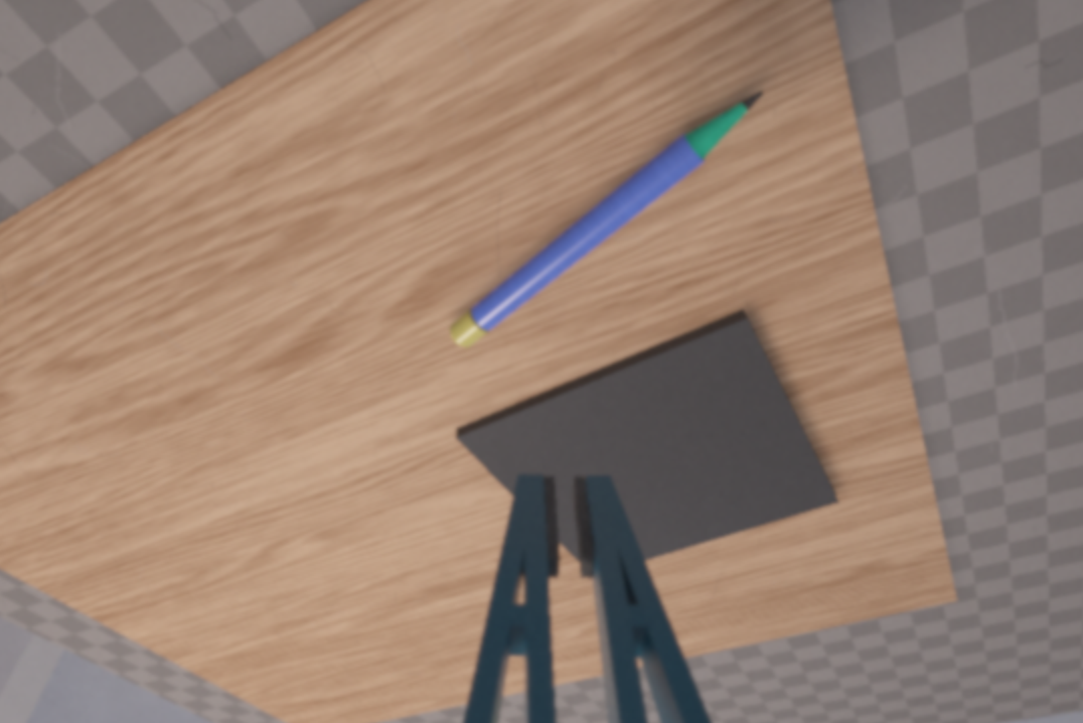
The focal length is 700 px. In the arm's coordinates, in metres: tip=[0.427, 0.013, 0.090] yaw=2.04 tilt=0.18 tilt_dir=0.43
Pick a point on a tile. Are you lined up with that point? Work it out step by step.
Tile: at (667, 440)
Spot straight below the gripper: (551, 232)
Offset right in the image ≈ 0.042 m
Offset up in the image ≈ -0.075 m
Image right, in the arm's axes = (cos(yaw), sin(yaw)) = (cos(2.04), sin(2.04)) = (-0.452, 0.892)
Image up, in the arm's axes = (-sin(yaw), cos(yaw)) = (-0.892, -0.452)
Move = offset right · image right + offset up · image up = 0.042 · (-0.452, 0.892) + (-0.075) · (-0.892, -0.452) = (0.048, 0.071) m
Target = tip + move = (0.427, 0.013) + (0.048, 0.071) = (0.475, 0.084) m
Length of the move = √(0.048² + 0.071²) = 0.086 m
Lined up (within 0.02 m)? 0.086 ≥ 0.02, so no
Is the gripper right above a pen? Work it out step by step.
Pen: at (598, 224)
Spot straight below the gripper: (551, 232)
Offset right in the image ≈ 0.011 m
Offset up in the image ≈ 0.007 m
Image right, in the arm's axes = (cos(yaw), sin(yaw)) = (cos(2.04), sin(2.04)) = (-0.452, 0.892)
Image up, in the arm's axes = (-sin(yaw), cos(yaw)) = (-0.892, -0.452)
Move = offset right · image right + offset up · image up = 0.011 · (-0.452, 0.892) + 0.007 · (-0.892, -0.452) = (-0.011, 0.007) m
Target = tip + move = (0.427, 0.013) + (-0.011, 0.007) = (0.416, 0.020) m
Length of the move = √((-0.011)² + 0.007²) = 0.013 m
Lined up (within 0.02 m)? 0.013 < 0.02, so yes
